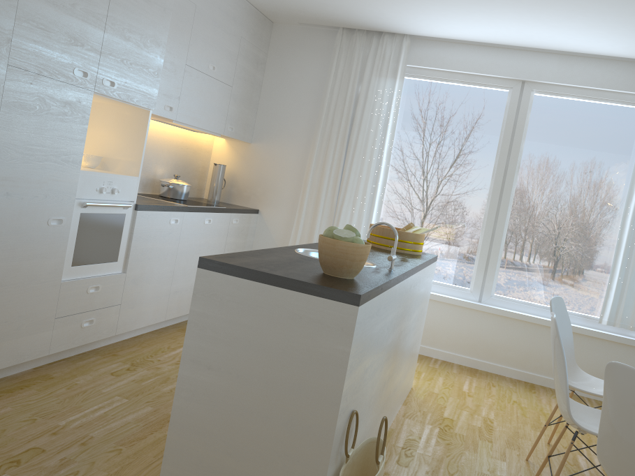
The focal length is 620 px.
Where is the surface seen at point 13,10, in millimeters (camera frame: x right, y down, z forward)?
(-1333, -997, 2669)

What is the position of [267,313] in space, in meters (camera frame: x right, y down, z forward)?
(-0.17, 0.26, 2.13)

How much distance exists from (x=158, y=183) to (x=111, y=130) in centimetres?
127

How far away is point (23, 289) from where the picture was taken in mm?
3105

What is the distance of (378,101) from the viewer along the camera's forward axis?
17.6 ft

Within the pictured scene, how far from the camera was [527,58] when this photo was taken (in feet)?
16.7

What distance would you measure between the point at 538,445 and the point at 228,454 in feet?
7.50

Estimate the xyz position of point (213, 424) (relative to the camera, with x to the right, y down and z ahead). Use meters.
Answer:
(-0.37, 0.65, 2.20)

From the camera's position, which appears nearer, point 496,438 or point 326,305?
point 326,305

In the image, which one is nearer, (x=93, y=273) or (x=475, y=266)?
(x=93, y=273)

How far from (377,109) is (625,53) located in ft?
6.51

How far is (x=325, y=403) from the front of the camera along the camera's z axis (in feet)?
6.83

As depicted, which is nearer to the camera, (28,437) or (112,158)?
(28,437)

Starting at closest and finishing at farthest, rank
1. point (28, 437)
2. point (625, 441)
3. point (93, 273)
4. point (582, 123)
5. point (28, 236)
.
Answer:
point (625, 441) → point (28, 437) → point (28, 236) → point (93, 273) → point (582, 123)

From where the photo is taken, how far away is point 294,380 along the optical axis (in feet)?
6.93

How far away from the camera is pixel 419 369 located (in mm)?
4911

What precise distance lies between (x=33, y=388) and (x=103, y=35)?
6.12 feet

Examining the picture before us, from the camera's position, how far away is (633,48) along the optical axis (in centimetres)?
452

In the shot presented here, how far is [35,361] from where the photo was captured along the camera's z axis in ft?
11.3

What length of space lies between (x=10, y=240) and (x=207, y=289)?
52.2 inches

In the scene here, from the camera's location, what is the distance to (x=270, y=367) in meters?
2.13

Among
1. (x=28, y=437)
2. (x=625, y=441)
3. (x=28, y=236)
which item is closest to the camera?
(x=625, y=441)

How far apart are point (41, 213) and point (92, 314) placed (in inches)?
32.6
